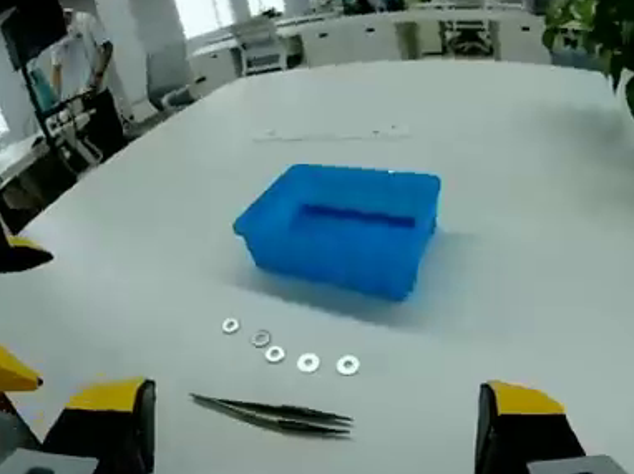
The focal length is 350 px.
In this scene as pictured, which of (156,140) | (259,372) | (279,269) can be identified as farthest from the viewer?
(156,140)

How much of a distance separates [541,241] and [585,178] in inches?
5.31

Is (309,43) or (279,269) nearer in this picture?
(279,269)

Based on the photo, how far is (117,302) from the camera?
0.361m

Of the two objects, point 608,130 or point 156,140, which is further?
point 156,140

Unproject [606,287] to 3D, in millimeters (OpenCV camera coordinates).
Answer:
(236, 46, 212)

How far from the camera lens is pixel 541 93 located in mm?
514

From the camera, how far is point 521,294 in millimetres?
241

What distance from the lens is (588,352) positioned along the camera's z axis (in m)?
0.182

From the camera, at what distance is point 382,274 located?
266 millimetres

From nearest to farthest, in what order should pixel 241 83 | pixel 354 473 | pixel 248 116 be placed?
pixel 354 473, pixel 248 116, pixel 241 83

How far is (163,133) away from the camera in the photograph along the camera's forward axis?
0.907 m

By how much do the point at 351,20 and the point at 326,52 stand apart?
32.6 centimetres

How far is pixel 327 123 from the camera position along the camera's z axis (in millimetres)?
614

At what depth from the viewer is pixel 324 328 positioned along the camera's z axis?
0.271 meters

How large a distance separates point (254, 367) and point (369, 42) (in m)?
2.513

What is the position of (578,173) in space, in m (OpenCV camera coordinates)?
(0.310, -0.070, 0.325)

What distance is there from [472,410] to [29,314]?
567 millimetres

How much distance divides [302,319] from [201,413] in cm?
11.4

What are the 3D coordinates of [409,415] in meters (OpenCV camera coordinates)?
(0.058, 0.115, 0.198)

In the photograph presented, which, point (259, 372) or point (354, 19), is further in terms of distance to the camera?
point (354, 19)

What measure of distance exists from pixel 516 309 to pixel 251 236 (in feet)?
0.764

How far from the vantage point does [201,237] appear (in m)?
0.421
